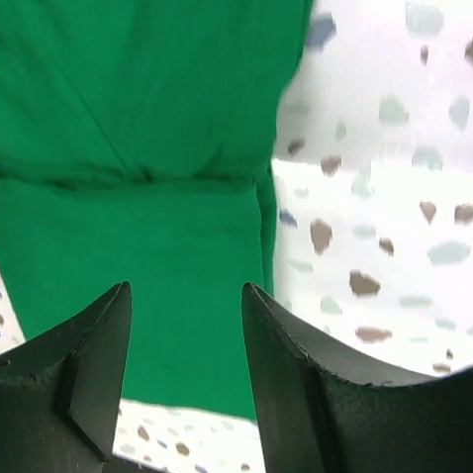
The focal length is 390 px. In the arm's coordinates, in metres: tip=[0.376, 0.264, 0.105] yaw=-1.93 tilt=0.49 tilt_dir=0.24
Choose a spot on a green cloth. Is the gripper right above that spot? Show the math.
Green cloth: pixel (116, 121)
Going straight down, the gripper lands at: (223, 221)
Error right in the picture ~ -0.063 m
Error up in the picture ~ 0.047 m
Picture right, in the arm's axes = (cos(yaw), sin(yaw)) = (cos(-1.93), sin(-1.93)) = (-0.352, -0.936)
Picture up, in the arm's axes = (-sin(yaw), cos(yaw)) = (0.936, -0.352)
Move = error right * picture right + error up * picture up = -0.063 * (-0.352, -0.936) + 0.047 * (0.936, -0.352) = (0.066, 0.042) m
Goal = tip + move = (0.376, 0.264) + (0.066, 0.042) = (0.442, 0.306) m
Length of the move = sqrt(0.066**2 + 0.042**2) = 0.078 m
Lined up (within 0.02 m)? 0.078 >= 0.02, so no
